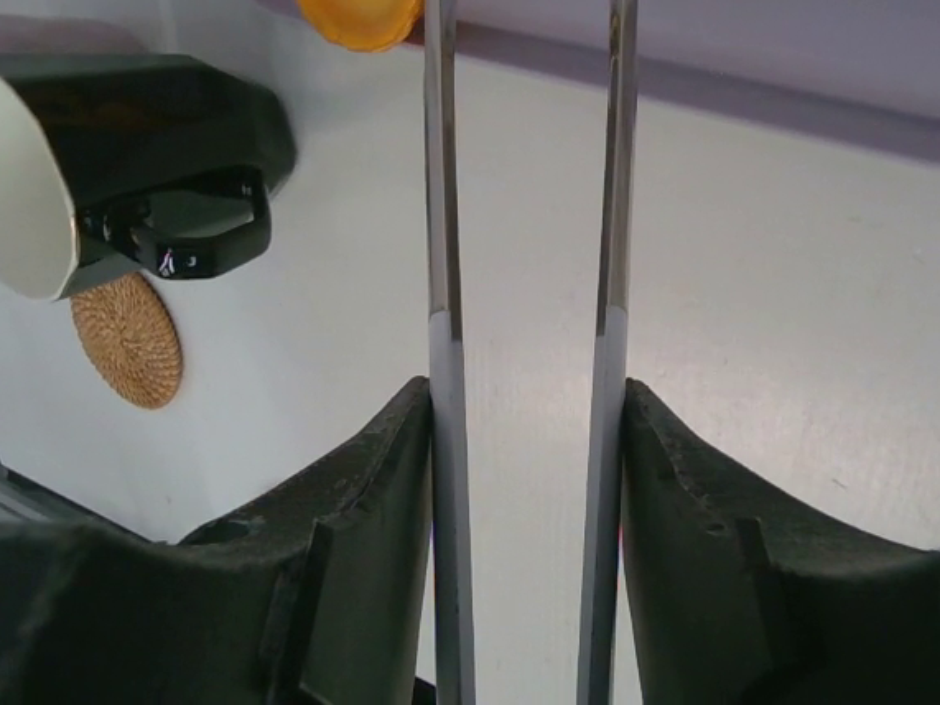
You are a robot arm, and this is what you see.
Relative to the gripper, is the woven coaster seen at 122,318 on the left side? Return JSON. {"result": true}
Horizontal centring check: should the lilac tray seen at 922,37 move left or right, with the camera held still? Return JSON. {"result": "left"}
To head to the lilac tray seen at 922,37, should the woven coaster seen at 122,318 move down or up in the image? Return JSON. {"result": "up"}
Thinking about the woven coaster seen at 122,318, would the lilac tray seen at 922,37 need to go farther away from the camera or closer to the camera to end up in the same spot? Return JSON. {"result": "farther"}
